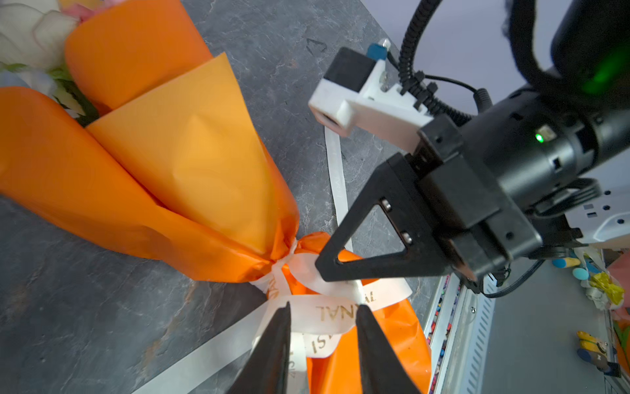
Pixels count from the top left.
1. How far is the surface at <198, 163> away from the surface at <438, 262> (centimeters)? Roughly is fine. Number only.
16
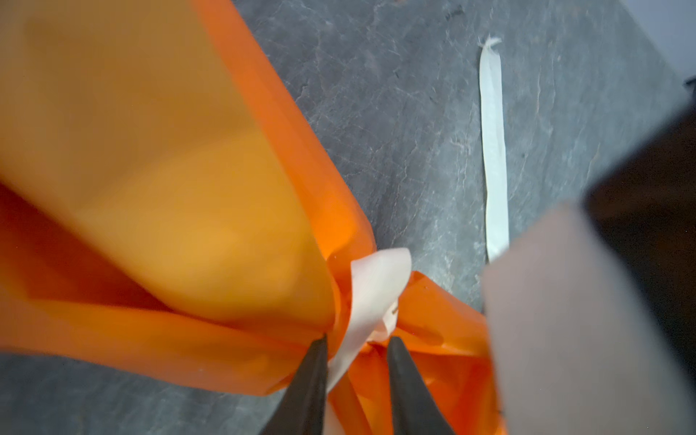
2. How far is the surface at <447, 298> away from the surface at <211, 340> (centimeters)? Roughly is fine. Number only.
11
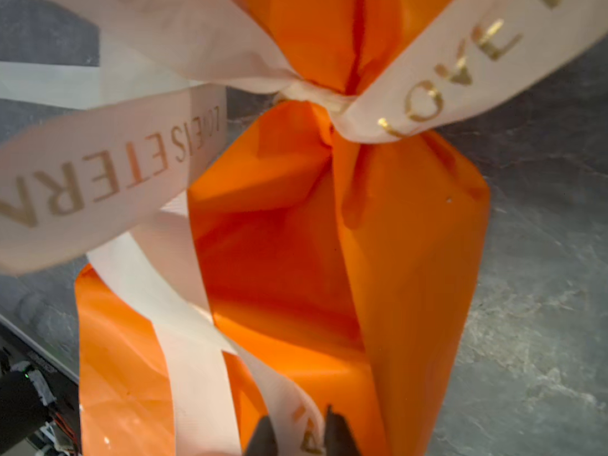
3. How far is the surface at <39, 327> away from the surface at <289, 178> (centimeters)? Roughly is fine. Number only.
38
